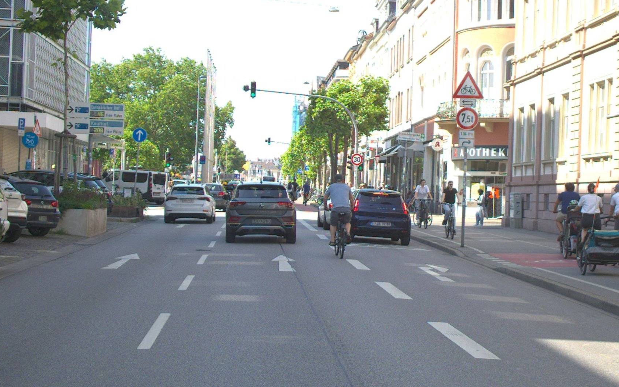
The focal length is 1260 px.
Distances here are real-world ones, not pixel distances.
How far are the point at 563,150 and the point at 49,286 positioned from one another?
1179 inches

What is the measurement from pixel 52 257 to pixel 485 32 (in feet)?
142

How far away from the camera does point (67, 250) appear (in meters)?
27.0

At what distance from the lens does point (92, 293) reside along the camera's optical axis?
16947 millimetres

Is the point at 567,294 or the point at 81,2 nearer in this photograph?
the point at 567,294

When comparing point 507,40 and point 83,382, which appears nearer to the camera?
point 83,382

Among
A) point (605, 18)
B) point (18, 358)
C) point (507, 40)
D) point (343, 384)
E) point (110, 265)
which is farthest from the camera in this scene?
point (507, 40)

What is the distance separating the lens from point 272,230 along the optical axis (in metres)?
30.8

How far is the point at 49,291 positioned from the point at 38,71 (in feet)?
178

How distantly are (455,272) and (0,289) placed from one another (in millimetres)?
9773

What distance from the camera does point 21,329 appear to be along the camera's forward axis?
1286 centimetres

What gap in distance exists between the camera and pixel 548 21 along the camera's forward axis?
47773 millimetres

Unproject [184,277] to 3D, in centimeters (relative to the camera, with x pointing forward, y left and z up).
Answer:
(1989, 197, -131)

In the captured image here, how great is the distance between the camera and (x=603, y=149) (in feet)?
128

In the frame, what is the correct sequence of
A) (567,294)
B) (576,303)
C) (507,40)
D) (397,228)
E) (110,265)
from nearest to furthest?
(576,303)
(567,294)
(110,265)
(397,228)
(507,40)

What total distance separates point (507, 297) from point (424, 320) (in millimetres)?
4699

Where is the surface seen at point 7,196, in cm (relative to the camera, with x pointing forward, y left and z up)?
(2462, 590, -6)

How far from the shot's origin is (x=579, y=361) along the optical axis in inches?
470

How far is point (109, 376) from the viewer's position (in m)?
9.94

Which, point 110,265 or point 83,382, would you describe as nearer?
point 83,382

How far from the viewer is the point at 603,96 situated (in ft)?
129

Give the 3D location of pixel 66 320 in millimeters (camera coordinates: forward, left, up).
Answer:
(13792, 2657, -1378)

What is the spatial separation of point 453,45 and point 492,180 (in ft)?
32.7
